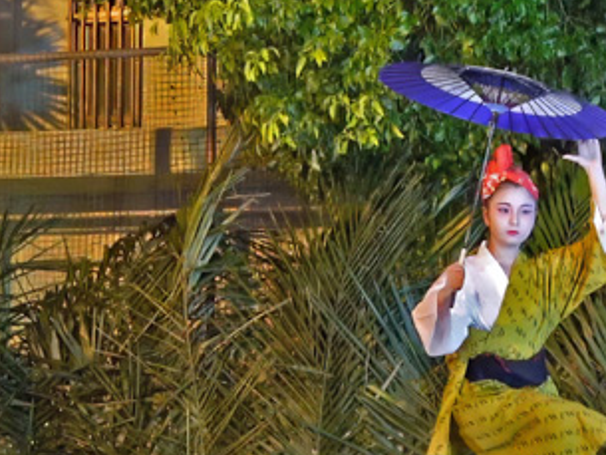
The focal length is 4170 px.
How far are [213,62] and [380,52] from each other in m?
6.18

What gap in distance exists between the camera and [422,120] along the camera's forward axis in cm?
1910

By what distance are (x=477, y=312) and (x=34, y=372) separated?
14.9 feet

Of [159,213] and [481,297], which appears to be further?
[159,213]

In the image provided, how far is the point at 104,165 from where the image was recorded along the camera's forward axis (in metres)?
25.7

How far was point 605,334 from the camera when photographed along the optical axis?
16559mm

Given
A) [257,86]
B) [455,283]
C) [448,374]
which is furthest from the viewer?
[257,86]

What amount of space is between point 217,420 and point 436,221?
1.50m

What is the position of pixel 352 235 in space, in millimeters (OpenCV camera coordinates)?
(213, 34, 17843)

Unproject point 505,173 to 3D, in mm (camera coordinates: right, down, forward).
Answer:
(713, -189, 14667)

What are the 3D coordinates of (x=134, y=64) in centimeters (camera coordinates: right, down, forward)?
(-107, -103, 2645)

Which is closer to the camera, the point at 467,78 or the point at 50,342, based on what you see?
the point at 467,78

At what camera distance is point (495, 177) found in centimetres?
1472

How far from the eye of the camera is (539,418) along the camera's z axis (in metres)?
14.4

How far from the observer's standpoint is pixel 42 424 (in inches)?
728

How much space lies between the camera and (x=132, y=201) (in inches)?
1021

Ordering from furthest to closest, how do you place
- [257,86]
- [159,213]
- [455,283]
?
[159,213] → [257,86] → [455,283]

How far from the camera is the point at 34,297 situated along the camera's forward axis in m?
20.0

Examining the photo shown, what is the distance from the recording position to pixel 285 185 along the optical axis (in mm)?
23656

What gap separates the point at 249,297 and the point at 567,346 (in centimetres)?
171

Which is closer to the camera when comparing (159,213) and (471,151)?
(471,151)

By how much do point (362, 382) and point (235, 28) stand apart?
249cm

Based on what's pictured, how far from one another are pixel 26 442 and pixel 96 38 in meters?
8.50
